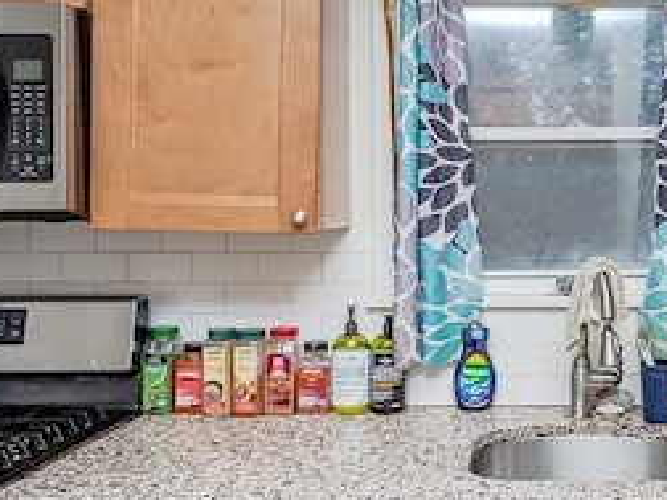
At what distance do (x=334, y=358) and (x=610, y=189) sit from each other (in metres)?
0.80

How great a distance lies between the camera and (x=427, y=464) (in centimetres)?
165

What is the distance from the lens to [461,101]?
2.05 meters

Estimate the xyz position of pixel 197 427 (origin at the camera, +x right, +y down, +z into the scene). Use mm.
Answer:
(-284, 392, 2025)

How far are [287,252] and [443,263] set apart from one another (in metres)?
0.40

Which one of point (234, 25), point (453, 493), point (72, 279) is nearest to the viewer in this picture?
point (453, 493)

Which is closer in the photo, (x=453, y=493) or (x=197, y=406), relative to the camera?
(x=453, y=493)

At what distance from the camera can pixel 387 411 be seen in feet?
6.76

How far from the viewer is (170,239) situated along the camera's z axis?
225 cm

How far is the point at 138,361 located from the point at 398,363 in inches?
23.8

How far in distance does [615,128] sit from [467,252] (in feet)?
1.62

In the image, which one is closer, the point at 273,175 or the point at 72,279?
the point at 273,175

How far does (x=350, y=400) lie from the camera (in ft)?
6.76

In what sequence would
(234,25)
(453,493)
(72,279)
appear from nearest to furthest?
1. (453,493)
2. (234,25)
3. (72,279)

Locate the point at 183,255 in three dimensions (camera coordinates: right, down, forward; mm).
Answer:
(-349, 11, 2246)

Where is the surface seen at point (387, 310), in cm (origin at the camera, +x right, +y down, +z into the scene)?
(14, 15, 215)

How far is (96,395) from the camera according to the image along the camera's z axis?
7.20 ft

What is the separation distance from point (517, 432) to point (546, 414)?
0.16 meters

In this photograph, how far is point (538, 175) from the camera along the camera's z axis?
2126 millimetres

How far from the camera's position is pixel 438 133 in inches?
80.3

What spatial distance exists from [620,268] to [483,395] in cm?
47

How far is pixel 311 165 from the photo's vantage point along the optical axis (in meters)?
1.84
